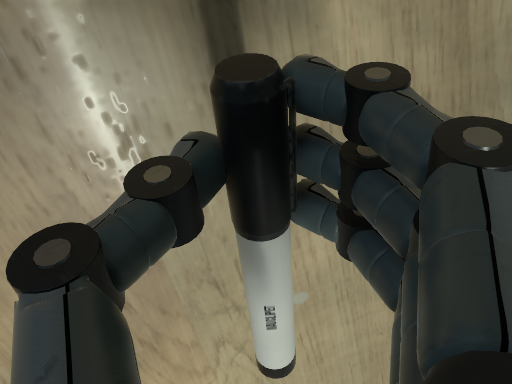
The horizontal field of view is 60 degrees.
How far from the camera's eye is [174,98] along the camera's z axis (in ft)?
0.67

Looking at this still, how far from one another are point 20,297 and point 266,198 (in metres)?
0.06

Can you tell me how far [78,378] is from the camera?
0.06 metres

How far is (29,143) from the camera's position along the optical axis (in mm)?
197

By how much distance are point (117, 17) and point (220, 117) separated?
107mm

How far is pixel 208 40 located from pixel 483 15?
0.472 ft

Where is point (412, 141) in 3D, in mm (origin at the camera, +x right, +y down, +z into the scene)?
(27, -9, 77)

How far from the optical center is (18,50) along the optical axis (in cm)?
17.6

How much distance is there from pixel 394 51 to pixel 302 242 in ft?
0.40

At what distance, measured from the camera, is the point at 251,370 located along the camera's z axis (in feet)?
1.09

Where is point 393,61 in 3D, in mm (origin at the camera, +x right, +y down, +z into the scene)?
(71, -67, 227)

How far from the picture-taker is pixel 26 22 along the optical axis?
0.17 meters

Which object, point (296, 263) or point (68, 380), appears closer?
point (68, 380)

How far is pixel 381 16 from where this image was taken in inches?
8.35

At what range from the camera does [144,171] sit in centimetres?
10.4

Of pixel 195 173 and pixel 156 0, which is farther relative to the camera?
pixel 156 0

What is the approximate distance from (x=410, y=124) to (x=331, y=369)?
32.5 centimetres

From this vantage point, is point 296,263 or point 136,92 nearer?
point 136,92

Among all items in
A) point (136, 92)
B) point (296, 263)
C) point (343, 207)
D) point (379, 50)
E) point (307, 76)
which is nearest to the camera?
point (307, 76)

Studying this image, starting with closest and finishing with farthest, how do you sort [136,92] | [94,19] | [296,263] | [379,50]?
[94,19]
[136,92]
[379,50]
[296,263]

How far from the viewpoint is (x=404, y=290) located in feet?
0.26

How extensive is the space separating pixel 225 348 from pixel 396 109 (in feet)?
0.86

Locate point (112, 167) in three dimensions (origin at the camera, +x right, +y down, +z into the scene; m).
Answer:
(-0.070, -0.012, 0.214)
